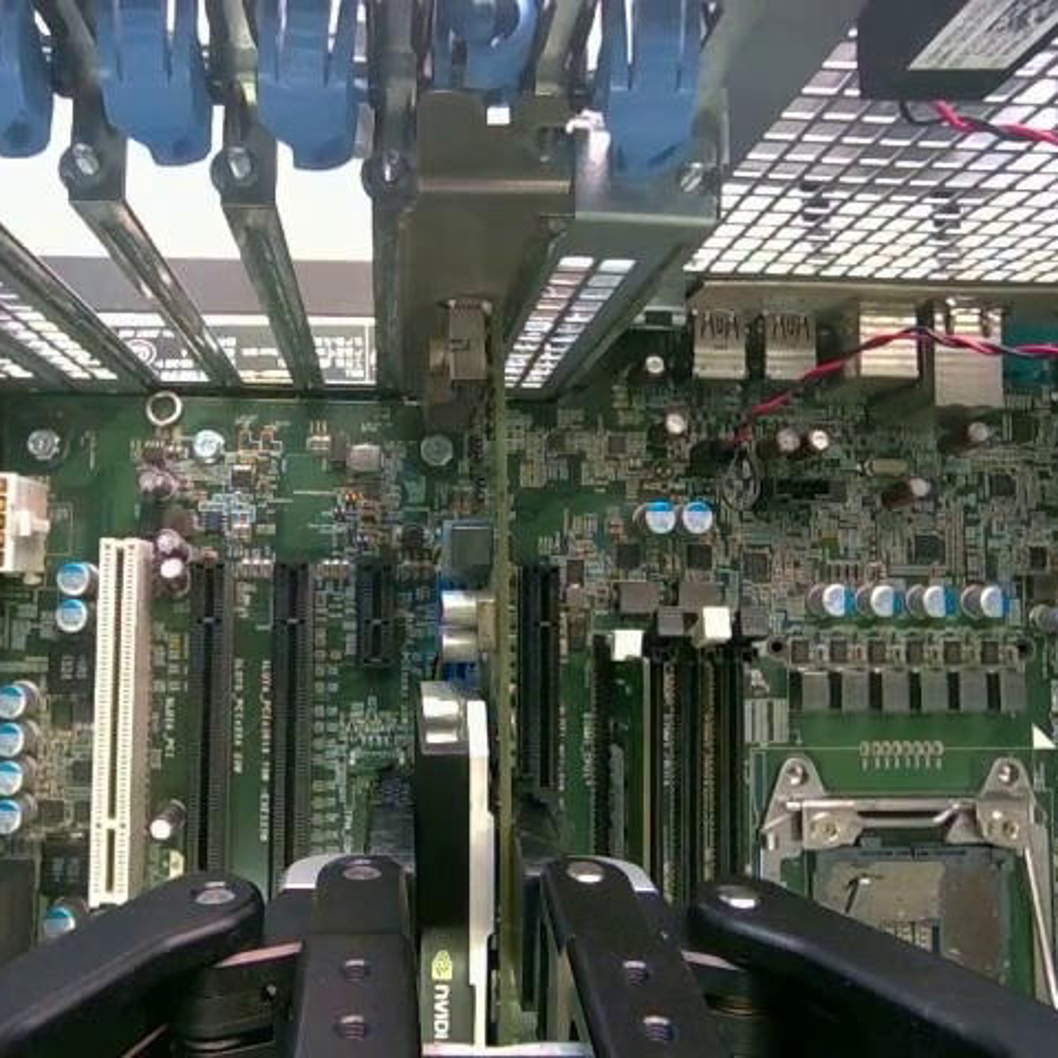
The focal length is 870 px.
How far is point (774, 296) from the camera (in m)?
0.202
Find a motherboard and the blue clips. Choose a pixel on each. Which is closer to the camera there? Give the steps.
Motherboard: pixel (305, 508), depth ≈ 22.2 cm
Blue clips: pixel (153, 69), depth ≈ 10.1 cm
Comparison: 10.1 < 22.2
Closer to the camera: blue clips
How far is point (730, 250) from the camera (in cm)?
18.0
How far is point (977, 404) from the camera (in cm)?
20.0
